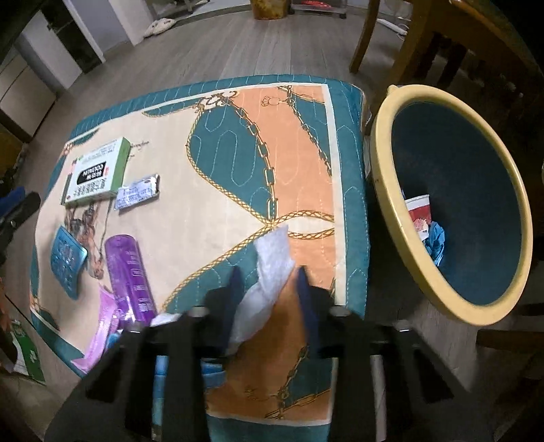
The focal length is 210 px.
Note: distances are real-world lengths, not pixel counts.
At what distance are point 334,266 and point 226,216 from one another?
0.091 metres

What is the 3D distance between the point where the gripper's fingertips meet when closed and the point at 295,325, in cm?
4.0

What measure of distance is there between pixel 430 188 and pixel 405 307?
23.2cm

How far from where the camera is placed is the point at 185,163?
18.7 centimetres

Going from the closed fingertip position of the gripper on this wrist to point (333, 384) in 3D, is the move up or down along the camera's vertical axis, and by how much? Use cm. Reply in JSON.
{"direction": "down", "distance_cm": 8.3}

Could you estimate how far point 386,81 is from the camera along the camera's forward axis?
300mm

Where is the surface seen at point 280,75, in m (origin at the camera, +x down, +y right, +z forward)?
(-0.177, 0.013, 0.206)

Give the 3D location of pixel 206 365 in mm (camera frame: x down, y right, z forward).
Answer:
(85, -37, 99)

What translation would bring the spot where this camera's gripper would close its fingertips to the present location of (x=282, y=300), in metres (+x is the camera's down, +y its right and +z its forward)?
(0.018, 0.008, 0.011)

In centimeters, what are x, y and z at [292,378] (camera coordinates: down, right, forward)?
(11.4, 1.7, 12.1)

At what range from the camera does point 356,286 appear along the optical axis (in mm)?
137

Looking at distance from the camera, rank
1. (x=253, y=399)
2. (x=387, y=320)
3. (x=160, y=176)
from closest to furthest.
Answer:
(x=253, y=399) < (x=160, y=176) < (x=387, y=320)

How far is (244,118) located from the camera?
0.192 metres

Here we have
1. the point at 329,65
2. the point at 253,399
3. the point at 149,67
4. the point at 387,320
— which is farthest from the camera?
the point at 149,67

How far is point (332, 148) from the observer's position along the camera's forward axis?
0.169 meters

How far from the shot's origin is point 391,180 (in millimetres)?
126

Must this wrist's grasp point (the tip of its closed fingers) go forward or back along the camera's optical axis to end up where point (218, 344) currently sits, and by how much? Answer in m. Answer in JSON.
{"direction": "back", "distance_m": 0.063}

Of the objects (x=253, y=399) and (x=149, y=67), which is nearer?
(x=253, y=399)

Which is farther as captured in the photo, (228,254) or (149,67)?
(149,67)

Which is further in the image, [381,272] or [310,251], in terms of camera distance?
[381,272]

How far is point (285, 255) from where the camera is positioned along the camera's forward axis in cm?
13.2

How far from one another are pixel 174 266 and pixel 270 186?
103 mm

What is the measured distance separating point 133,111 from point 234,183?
0.219 m

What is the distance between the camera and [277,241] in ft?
0.424

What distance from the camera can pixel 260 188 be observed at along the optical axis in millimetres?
168

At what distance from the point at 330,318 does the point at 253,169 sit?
13.4 cm
